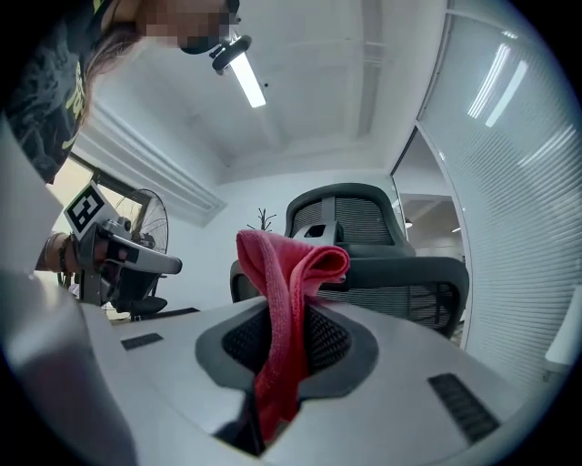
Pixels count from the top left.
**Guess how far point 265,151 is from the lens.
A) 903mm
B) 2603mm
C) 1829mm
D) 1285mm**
B

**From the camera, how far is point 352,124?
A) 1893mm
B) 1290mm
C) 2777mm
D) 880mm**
A

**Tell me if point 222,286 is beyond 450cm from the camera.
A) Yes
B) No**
B

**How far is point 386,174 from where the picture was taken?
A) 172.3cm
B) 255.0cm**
A

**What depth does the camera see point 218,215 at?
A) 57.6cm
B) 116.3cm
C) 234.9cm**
C

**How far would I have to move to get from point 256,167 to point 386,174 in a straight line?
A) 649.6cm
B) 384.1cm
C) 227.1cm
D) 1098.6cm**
C

